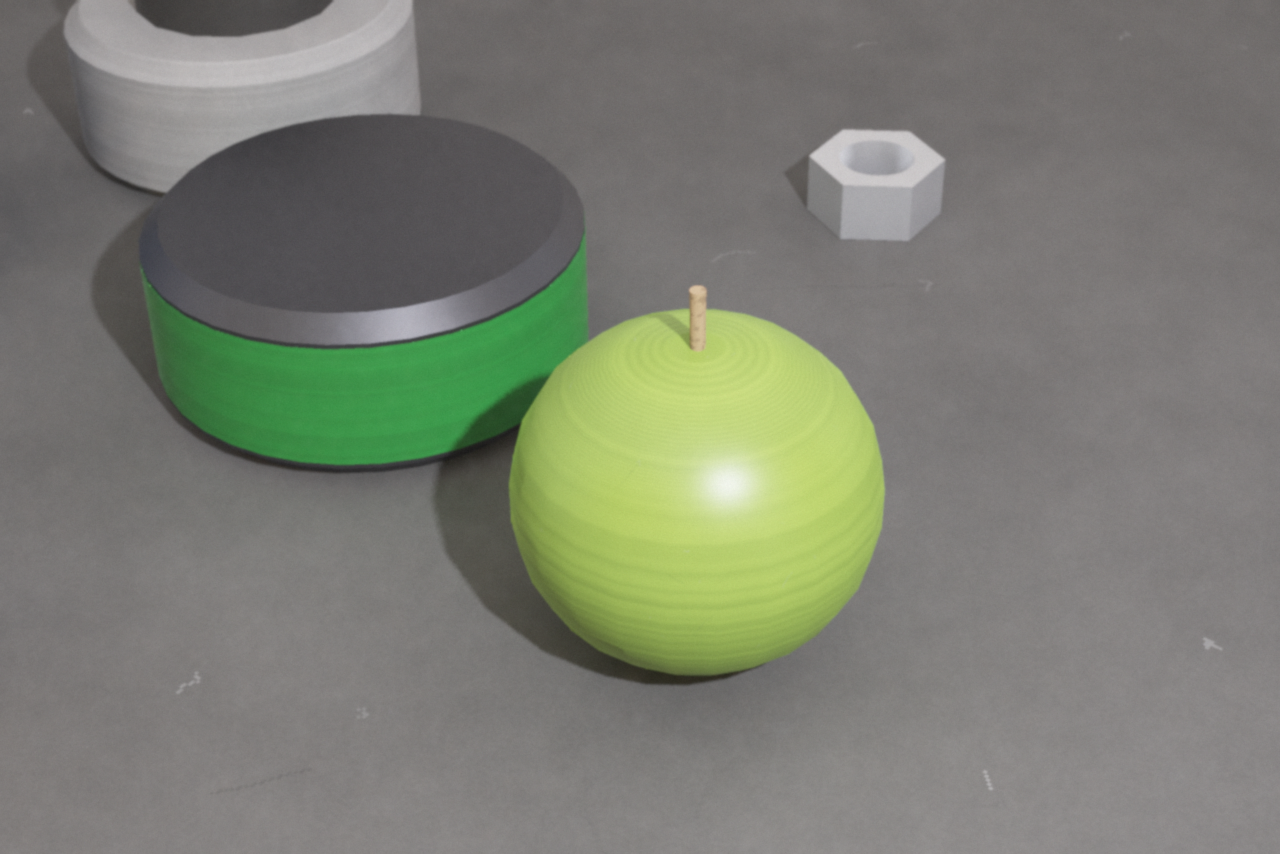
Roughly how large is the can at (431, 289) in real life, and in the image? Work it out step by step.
Physical size: about 8.1 cm
Opposite edges: (147, 304), (586, 282)
Size in pixels = sqrt((586 - 147)^2 + (304 - 282)^2) = 440 px
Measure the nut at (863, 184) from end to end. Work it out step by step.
Physical size: about 2.9 cm
Opposite edges: (808, 183), (942, 187)
Size in pixels = sqrt((942 - 808)^2 + (187 - 183)^2) = 134 px
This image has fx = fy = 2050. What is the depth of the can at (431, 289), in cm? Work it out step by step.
Depth = focal length * physical size / size in pixels = 2050 * 8.1 / 440 = 37.7 cm
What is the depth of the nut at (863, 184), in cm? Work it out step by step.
Depth = focal length * physical size / size in pixels = 2050 * 2.9 / 134 = 44.4 cm
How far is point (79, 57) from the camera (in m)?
0.456
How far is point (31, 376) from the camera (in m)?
0.408
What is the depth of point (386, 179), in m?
0.400
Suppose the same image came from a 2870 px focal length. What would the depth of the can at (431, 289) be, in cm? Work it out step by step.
Depth = focal length * physical size / size in pixels = 2870 * 8.1 / 440 = 52.8 cm
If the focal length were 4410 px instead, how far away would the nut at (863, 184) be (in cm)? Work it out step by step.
Depth = focal length * physical size / size in pixels = 4410 * 2.9 / 134 = 95.4 cm
